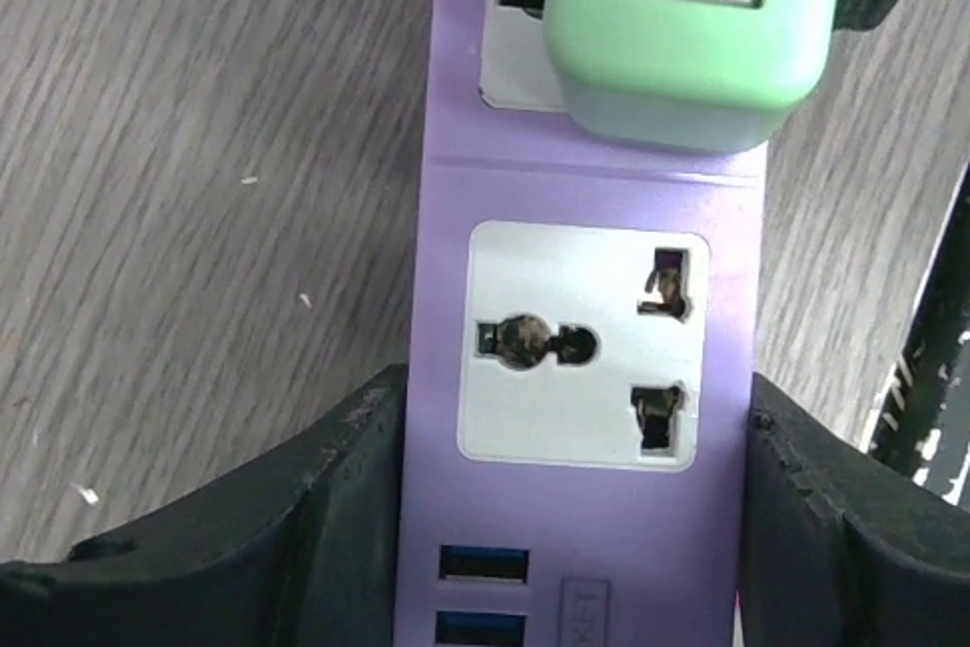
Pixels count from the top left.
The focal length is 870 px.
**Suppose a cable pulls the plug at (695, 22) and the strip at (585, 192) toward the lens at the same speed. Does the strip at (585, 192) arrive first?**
No.

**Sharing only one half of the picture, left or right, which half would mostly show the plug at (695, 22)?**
Right.

